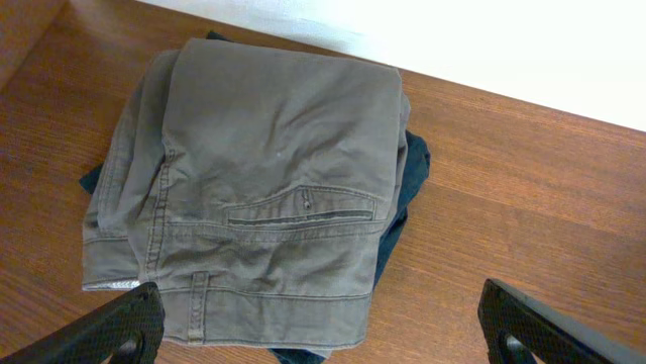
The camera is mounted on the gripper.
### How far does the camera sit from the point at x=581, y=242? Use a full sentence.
Seen from the camera, the point at x=581, y=242 lies at a depth of 36.1 centimetres.

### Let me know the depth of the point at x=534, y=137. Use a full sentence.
From the lens, the point at x=534, y=137 is about 40.4 centimetres away.

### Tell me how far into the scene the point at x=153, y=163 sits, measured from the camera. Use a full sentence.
Measured from the camera, the point at x=153, y=163 is 28.5 centimetres away.

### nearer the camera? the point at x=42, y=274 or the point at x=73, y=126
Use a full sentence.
Between the point at x=42, y=274 and the point at x=73, y=126, the one that comes first in depth is the point at x=42, y=274.

